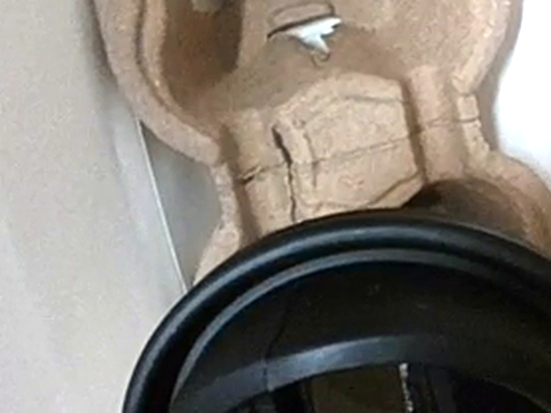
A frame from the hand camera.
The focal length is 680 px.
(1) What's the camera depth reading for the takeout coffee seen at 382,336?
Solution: 79 millimetres
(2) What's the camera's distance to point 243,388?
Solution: 82 millimetres
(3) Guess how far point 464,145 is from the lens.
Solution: 208 millimetres
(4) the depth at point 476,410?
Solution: 84 millimetres
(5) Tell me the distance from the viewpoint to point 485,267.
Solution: 91 millimetres
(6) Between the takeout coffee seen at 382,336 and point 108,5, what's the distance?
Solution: 155 millimetres
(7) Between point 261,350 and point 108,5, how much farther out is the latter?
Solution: 114 millimetres
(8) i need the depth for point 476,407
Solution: 84 millimetres
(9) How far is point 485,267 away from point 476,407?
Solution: 20 millimetres
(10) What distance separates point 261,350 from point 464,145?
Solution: 143 millimetres
